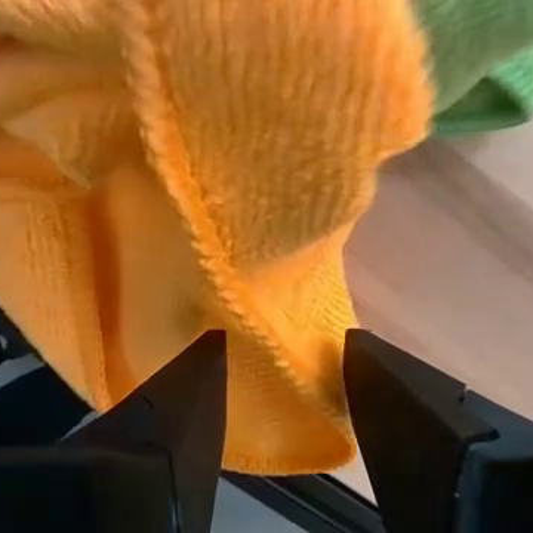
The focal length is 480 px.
1. If this image were projected onto a see-through screen, is the orange towel at (165, 133) on the right or left for viewers on the projector's side?
left
2. To set a sponge in the same half of the image as the green microfiber towel at (499, 39), should the robot put it in the left or right half?
right
